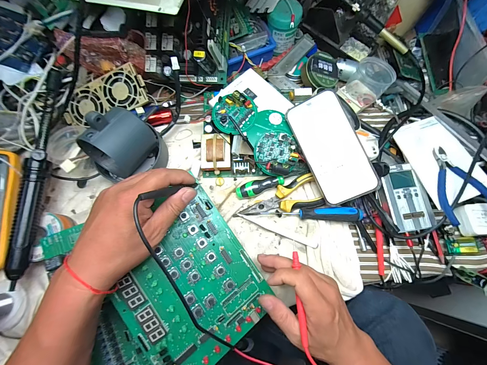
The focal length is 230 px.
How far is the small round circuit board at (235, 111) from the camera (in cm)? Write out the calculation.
Opposite edges: (211, 112), (258, 111)
True size across the view ≈ 7.3 cm
Size in pixels = √((258 - 211)² + (112 - 111)²) = 47 px
Depth = focal length × true size / size in pixels = 230 × 7.3 / 47 = 35.7 cm
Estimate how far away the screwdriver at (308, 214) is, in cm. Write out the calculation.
Opposite edges: (239, 215), (363, 214)
True size across the view ≈ 19.0 cm
Size in pixels = √((363 - 239)² + (215 - 214)²) = 124 px
Depth = focal length × true size / size in pixels = 230 × 19.0 / 124 = 35.2 cm
